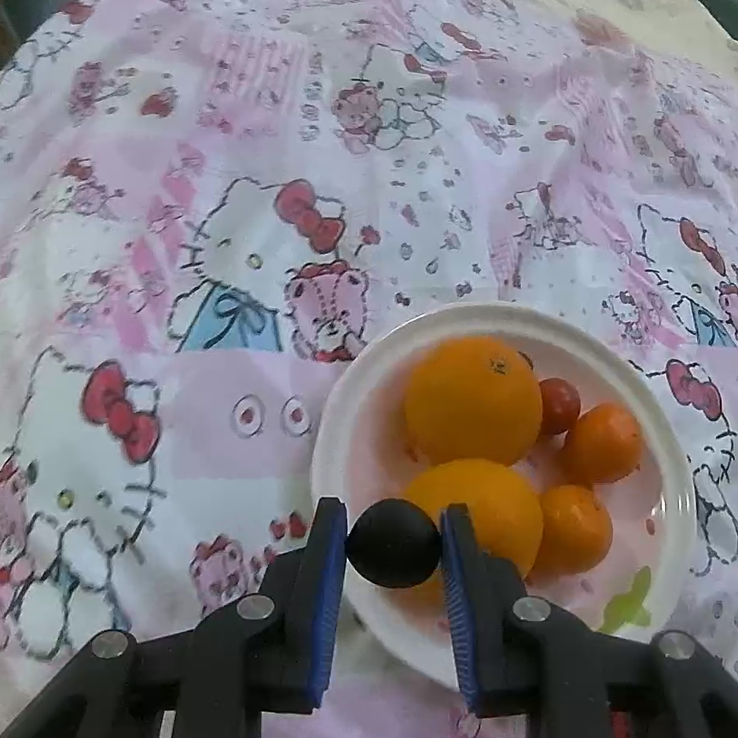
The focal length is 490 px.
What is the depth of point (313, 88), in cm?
33.9
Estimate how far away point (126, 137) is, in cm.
25.9
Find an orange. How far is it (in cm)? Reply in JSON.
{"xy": [472, 398], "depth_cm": 20.0}
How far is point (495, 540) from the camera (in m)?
0.166
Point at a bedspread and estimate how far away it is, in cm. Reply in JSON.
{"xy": [271, 147], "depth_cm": 29.9}
